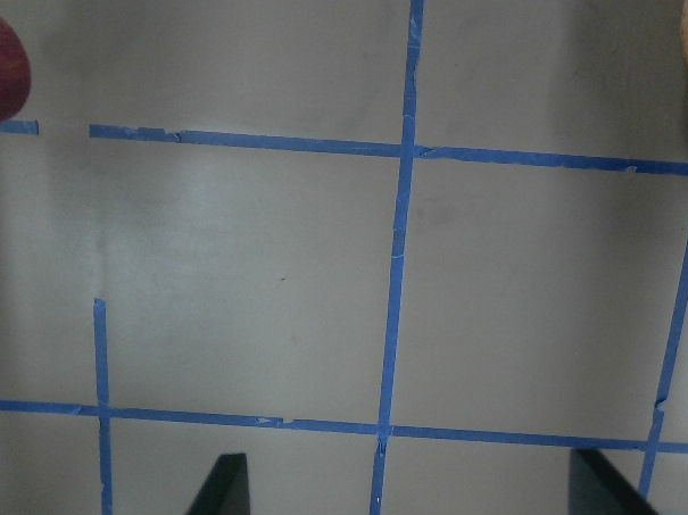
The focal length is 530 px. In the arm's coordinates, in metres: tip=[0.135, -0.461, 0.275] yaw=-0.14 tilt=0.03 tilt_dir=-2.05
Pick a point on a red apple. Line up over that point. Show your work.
Red apple: pixel (14, 59)
Spot straight below the gripper: (385, 294)
Offset right in the picture: about -0.220 m
Offset up in the picture: about 0.166 m
Picture right, in the arm's axes = (cos(yaw), sin(yaw)) = (cos(-0.14), sin(-0.14)) = (0.990, -0.140)
Picture up, in the arm's axes = (-sin(yaw), cos(yaw)) = (0.140, 0.990)
Move = offset right * picture right + offset up * picture up = -0.220 * (0.990, -0.140) + 0.166 * (0.140, 0.990) = (-0.195, 0.195) m
New position = tip + move = (0.135, -0.461) + (-0.195, 0.195) = (-0.060, -0.266) m
Length of the move = sqrt((-0.195)^2 + 0.195^2) = 0.276 m
Lined up before the move (within 0.02 m)? 0.276 >= 0.02, so no
